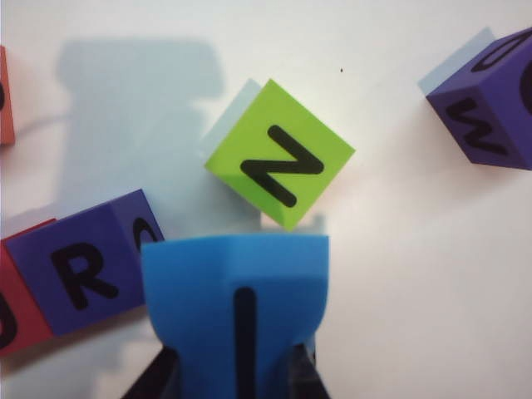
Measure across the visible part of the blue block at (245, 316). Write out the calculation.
True size: about 4.4 cm
Edge pixels: (150, 316), (322, 316)
Size in the image = 322 - 150 = 172 px
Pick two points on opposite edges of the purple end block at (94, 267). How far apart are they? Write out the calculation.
True size: about 5.0 cm
Edge pixels: (74, 214), (113, 314)
Size in the image = sqrt((113 - 74)^2 + (314 - 214)^2) = 107 px
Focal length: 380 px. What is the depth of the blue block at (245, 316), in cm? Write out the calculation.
Distance from the camera = focal length * true size / size in the image = 380 * 4.4 / 172 = 9.7 cm
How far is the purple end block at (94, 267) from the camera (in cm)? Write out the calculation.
Distance from the camera = focal length * true size / size in the image = 380 * 5.0 / 107 = 17.8 cm
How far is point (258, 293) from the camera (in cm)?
9.9
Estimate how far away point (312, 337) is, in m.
0.102
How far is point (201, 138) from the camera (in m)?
0.215
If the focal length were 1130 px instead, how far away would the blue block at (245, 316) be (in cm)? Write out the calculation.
Distance from the camera = focal length * true size / size in the image = 1130 * 4.4 / 172 = 28.9 cm
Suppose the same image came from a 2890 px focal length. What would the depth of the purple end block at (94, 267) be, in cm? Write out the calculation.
Distance from the camera = focal length * true size / size in the image = 2890 * 5.0 / 107 = 135.0 cm
